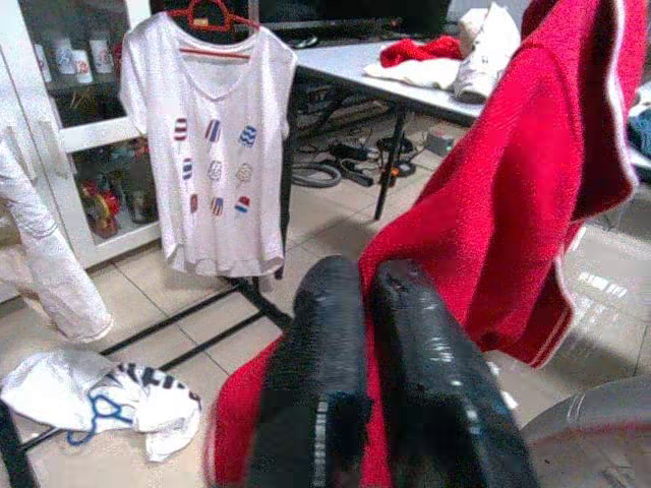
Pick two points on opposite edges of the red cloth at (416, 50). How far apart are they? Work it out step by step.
Real size ≈ 18.3 cm
Edges: (380, 55), (459, 46)
Apparent size = √((459 - 380)² + (55 - 46)²) = 80 px
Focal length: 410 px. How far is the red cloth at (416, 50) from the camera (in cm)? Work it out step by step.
Depth = focal length · real size / apparent size = 410 · 18.3 / 80 = 93.8 cm
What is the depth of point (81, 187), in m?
1.22
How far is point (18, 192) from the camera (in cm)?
55.5
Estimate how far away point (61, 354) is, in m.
1.00
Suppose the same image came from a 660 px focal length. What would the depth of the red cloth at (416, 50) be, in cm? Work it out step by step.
Depth = focal length · real size / apparent size = 660 · 18.3 / 80 = 151.0 cm
